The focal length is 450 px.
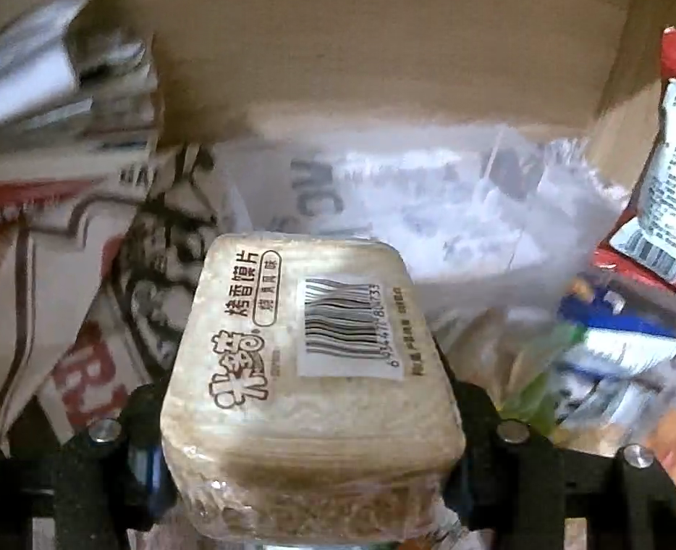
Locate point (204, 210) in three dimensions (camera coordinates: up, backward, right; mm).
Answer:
(48, -322, -100)

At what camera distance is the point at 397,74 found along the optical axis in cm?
36.6

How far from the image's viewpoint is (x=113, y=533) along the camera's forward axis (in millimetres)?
52

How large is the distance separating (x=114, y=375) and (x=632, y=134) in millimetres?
566

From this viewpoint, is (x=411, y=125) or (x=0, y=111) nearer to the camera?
(x=0, y=111)

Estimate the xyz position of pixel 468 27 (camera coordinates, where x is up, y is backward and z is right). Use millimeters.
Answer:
(223, -351, 124)

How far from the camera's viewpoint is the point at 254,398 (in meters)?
0.077

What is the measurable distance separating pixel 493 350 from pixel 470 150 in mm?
299

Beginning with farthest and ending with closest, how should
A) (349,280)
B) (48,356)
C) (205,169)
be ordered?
(205,169), (48,356), (349,280)

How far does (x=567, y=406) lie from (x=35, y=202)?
13.71 inches

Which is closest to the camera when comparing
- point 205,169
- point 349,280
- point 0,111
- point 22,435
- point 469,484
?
point 469,484

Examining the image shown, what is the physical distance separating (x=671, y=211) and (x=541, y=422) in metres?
0.117

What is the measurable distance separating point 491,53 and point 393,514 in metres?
0.422

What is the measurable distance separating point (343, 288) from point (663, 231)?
0.147 m

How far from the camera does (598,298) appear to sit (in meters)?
0.226

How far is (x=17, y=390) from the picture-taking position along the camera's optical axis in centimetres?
19.1

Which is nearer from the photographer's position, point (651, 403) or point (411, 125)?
point (651, 403)

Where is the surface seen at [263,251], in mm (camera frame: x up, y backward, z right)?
(6, -115, -19)

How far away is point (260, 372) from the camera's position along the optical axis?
0.083 meters

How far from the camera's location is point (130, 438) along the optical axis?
7.5 centimetres

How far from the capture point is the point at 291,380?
0.270ft

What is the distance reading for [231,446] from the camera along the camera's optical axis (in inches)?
2.69

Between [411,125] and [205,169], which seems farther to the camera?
[411,125]
